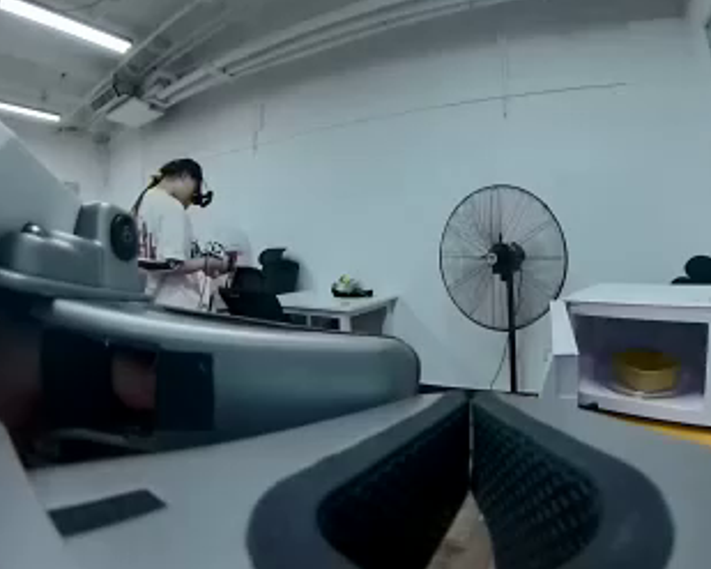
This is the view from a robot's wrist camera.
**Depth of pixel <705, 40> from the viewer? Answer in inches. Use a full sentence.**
Relative to the camera, pixel <705, 40> sits at a depth of 37.9in.

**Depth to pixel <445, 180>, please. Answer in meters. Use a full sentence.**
Looking through the camera, pixel <445, 180> is about 2.229m away.

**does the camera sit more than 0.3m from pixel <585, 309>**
Yes.

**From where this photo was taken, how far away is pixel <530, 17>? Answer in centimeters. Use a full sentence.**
Measured from the camera, pixel <530, 17> is 172.7cm away.

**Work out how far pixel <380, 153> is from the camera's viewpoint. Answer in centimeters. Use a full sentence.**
The camera is separated from pixel <380, 153> by 250.4cm.

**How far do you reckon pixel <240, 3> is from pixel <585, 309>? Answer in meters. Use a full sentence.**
The segment joining pixel <240, 3> and pixel <585, 309> has a length of 3.539m.

